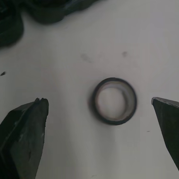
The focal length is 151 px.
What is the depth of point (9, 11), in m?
0.178
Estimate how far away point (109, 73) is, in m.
0.180
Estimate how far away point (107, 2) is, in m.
0.220
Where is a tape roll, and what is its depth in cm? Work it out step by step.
Position in the image: (114, 100)
Endpoints: (114, 77), (114, 125)
Apparent span = 125 − 77 = 48 px
True span ≈ 5.3 cm
Depth = focal length × true span / apparent span = 151 × 5.3 / 48 = 16.7 cm
